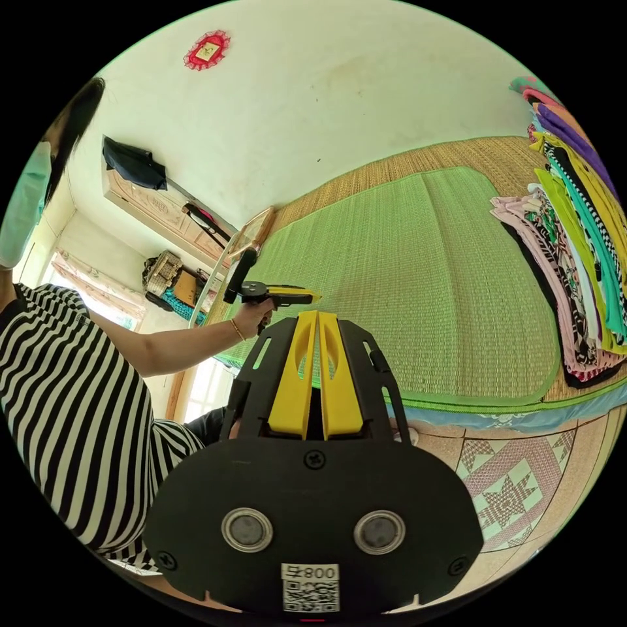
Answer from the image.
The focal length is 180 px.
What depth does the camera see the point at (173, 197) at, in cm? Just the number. 106.8
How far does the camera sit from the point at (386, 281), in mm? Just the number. 415
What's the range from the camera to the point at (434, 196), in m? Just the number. 0.412
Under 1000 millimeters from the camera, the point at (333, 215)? Yes
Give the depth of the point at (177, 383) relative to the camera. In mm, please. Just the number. 2653
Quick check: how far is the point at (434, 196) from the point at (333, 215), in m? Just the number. 0.401
